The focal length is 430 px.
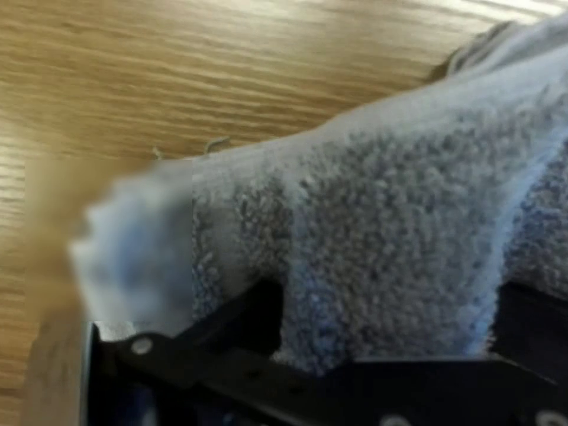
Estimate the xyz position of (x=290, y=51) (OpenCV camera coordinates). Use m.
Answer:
(0.002, -0.053, 0.141)

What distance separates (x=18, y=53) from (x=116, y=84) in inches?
1.25

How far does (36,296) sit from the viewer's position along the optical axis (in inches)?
6.38

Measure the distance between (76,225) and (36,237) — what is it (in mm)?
16

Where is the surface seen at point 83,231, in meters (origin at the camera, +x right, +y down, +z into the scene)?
(-0.070, 0.007, 0.154)

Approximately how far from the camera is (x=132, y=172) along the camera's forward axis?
0.149 metres

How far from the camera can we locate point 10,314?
0.540 ft

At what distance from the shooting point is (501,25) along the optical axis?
5.12 inches

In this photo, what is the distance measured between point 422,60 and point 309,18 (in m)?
0.038

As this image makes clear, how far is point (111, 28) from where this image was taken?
13.9 cm

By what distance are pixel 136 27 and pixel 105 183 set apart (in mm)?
52

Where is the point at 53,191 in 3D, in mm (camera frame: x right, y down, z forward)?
(-79, -7, 152)

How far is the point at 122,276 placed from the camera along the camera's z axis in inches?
5.85

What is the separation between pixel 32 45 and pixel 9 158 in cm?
3.8

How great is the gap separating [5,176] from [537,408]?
0.166 m

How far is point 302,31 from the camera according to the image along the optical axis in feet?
0.455

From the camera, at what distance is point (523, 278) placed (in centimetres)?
13.5

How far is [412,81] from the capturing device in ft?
0.453
